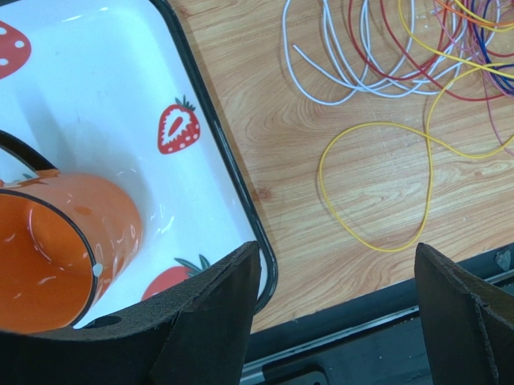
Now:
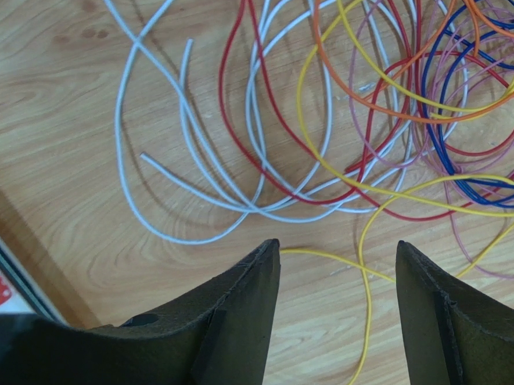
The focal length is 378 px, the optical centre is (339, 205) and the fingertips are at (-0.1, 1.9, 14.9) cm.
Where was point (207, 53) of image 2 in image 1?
out of view
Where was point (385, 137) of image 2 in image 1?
[446, 44]
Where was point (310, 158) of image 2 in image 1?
[398, 54]
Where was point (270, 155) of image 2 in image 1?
[372, 52]
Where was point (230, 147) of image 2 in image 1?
[348, 45]
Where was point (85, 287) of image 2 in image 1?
[242, 140]
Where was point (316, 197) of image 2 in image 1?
[400, 83]
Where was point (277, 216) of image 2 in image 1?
[376, 92]
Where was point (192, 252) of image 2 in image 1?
[315, 119]
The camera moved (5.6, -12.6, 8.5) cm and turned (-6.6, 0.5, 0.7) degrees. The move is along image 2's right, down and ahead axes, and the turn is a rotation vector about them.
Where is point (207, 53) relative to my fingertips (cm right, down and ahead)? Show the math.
Match in image 1: out of view, so can't triangulate
Depth: about 17.1 cm
Right of the camera = (x - centre x) * depth / focal length = (207 - 339) * 17.1 / 378 = -6.0 cm
Down from the camera = (y - centre y) * depth / focal length = (53 - 205) * 17.1 / 378 = -6.9 cm
From the fingertips = (right, down, depth) - fingertips = (-6.0, -6.9, 17.1) - (-0.1, 1.9, 14.9) = (-5.9, -8.8, 2.2) cm
Between the fingers? no
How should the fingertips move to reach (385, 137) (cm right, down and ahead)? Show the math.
Match in image 1: (446, 44)
Lens distortion: small
Without the rotation = (446, 44) rotated by (6.6, -0.5, -0.7) degrees = (446, -11)
Parallax in y = -11 - 137 = -148 px
Pixels from centre = -11 - 205 = -216 px
Depth = (focal length * move down - pixels from centre * move ahead) / parallax = (378 * (-12.6) - (-216) * 8.5) / (-148) = (-4762.8 - (-1836)) / (-148) = -2926.8 / (-148) = 19.8 cm
Right of the camera = (x - centre x) * depth / focal length = (385 - 339) * 19.8 / 378 = 2.4 cm
Down from the camera = (y - centre y) * depth / focal length = (137 - 205) * 19.8 / 378 = -3.6 cm
From the fingertips = (right, down, depth) - fingertips = (2.4, -3.6, 19.8) - (-0.1, 1.9, 14.9) = (2.5, -5.5, 4.9) cm
Between the fingers? no
